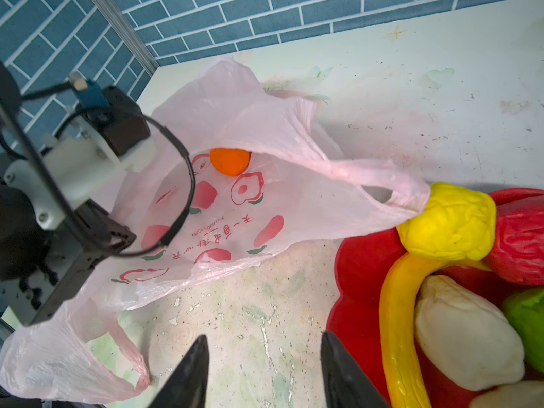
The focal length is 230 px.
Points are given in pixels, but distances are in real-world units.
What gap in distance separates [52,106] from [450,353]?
816 mm

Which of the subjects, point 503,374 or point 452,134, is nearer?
point 503,374

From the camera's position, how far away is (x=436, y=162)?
313mm

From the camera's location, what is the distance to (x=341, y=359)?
0.248 ft

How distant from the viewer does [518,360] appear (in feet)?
0.555

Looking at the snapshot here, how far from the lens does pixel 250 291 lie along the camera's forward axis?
1.003ft

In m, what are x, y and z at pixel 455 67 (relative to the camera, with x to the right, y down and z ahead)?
(0.280, -0.196, 0.374)

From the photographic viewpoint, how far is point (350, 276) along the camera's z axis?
0.241m

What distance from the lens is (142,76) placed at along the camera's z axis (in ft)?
2.414

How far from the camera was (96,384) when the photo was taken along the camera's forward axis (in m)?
0.209

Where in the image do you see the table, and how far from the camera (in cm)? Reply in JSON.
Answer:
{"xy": [425, 88], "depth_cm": 37.2}

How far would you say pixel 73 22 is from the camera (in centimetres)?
56.0

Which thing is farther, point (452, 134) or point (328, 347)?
point (452, 134)

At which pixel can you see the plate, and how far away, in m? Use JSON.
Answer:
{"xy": [361, 254], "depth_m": 0.250}

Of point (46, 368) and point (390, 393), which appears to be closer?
point (390, 393)

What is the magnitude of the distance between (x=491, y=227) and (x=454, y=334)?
8.5 centimetres

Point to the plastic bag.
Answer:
(283,116)

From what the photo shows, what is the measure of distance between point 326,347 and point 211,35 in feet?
2.429

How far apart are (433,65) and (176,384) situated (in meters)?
0.501

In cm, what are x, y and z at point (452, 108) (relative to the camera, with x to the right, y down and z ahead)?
(25.4, -12.5, 34.1)

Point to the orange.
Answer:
(230, 160)
